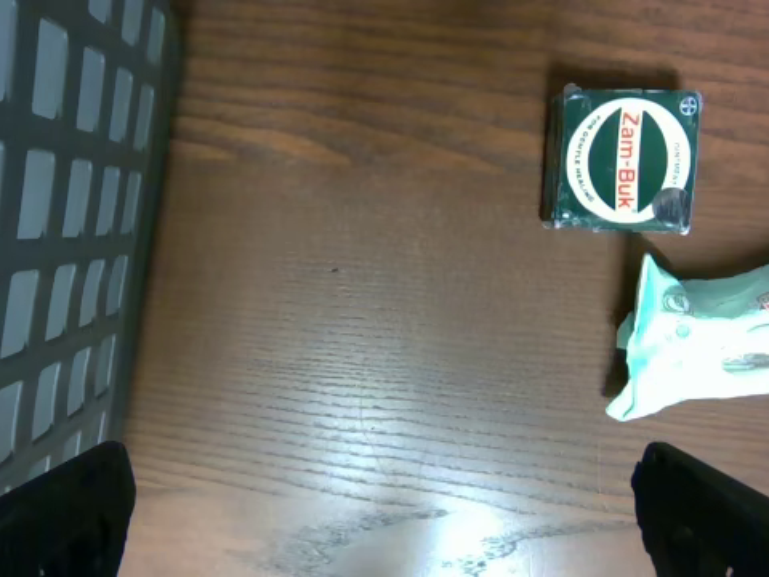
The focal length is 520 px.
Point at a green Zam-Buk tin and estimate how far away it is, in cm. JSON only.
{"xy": [622, 145], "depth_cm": 23.3}
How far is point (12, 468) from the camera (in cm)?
17.3
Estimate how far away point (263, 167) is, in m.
0.27
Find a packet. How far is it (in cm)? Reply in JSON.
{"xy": [764, 330], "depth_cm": 22.5}
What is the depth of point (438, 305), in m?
0.27
